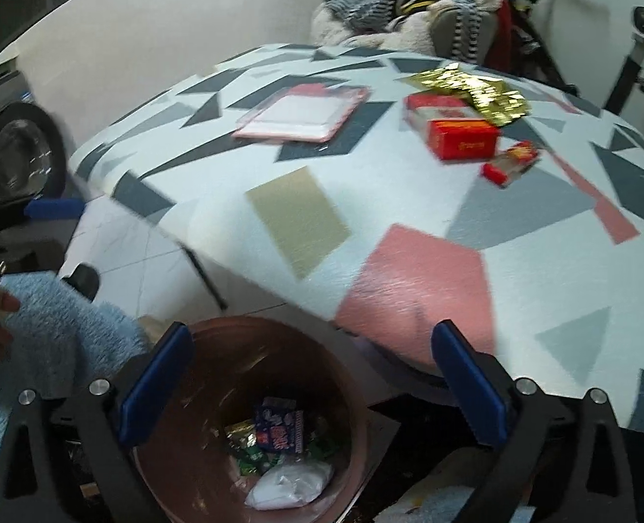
pixel (272, 315) distance from viewpoint = 0.713 m
deeper object, pixel (259, 0) vs pixel (315, 395) = pixel (259, 0)
depth offset pixel (127, 220) relative to pixel (378, 8) = 0.358 m
true distance pixel (315, 395) to pixel (264, 286) = 0.321 m
pixel (264, 286) z-depth = 0.164 m
pixel (247, 299) depth from viewpoint = 0.750 m
